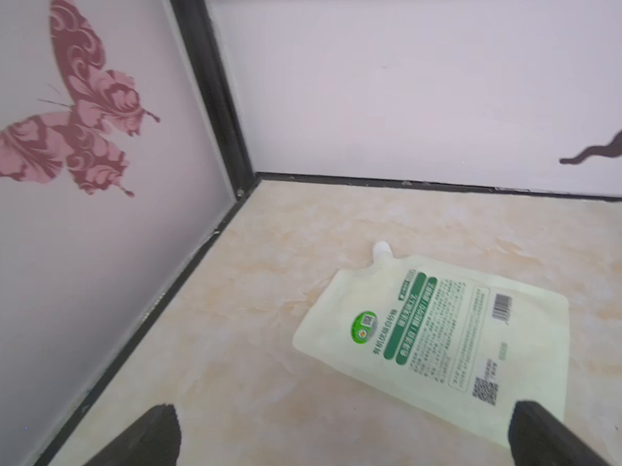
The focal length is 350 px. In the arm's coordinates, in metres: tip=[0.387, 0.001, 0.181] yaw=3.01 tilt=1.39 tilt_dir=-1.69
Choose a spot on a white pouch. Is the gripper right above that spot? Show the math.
White pouch: at (451, 336)
Where the gripper would land: below the picture
Offset right in the picture ≈ 0.081 m
Offset up in the picture ≈ 0.134 m
Picture right, in the arm's axes = (cos(yaw), sin(yaw)) = (cos(3.01), sin(3.01)) = (-0.991, 0.131)
Picture up, in the arm's axes = (-sin(yaw), cos(yaw)) = (-0.131, -0.991)
Move = offset right × picture right + offset up × picture up = 0.081 × (-0.991, 0.131) + 0.134 × (-0.131, -0.991) = (-0.098, -0.122) m
New position = tip + move = (0.387, 0.001) + (-0.098, -0.122) = (0.289, -0.121) m
Distance to move = √((-0.098)² + (-0.122)²) = 0.156 m
Lined up (within 0.02 m)? 0.156 ≥ 0.02, so no
